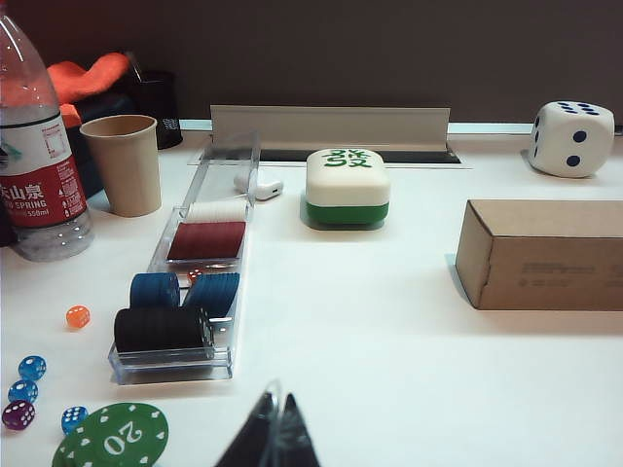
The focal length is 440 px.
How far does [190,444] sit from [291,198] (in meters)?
0.318

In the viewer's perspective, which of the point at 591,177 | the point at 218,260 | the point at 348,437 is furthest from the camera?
the point at 591,177

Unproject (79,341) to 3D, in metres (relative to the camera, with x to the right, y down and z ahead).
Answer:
(-0.173, 0.076, 0.319)

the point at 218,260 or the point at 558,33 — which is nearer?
the point at 218,260

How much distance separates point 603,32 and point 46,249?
30.22 inches

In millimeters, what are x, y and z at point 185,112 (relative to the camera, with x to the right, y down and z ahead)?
(-218, -199, 719)

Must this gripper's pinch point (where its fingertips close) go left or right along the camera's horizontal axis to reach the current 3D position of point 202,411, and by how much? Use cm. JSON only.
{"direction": "left", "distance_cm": 6.1}

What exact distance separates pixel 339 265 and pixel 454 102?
0.430 metres

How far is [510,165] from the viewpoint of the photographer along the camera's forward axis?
61.6 cm

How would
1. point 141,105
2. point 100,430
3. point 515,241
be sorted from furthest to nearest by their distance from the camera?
point 141,105 → point 515,241 → point 100,430

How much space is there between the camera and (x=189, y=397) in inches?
10.92

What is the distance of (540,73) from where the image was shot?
67.8cm

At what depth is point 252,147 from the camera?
65.1 cm

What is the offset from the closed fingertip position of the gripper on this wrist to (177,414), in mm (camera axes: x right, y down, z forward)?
(-76, 70, 172)

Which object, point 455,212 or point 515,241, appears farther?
point 455,212

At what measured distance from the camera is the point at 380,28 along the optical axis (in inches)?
25.48

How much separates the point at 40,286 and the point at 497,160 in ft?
1.886

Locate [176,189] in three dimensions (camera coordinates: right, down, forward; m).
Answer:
(-0.176, -0.056, 0.544)

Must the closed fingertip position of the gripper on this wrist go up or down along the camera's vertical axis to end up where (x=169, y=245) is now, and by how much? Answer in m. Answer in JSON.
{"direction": "up", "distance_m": 0.028}

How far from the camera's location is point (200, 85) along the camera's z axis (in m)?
0.695

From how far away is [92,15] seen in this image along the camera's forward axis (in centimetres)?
64.3

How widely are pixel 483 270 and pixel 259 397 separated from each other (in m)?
0.187

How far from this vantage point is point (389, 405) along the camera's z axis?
27.3 cm

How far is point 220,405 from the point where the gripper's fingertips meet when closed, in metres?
0.196

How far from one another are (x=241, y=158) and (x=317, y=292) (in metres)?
0.318

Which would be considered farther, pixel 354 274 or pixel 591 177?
pixel 591 177

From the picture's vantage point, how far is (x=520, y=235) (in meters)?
0.320
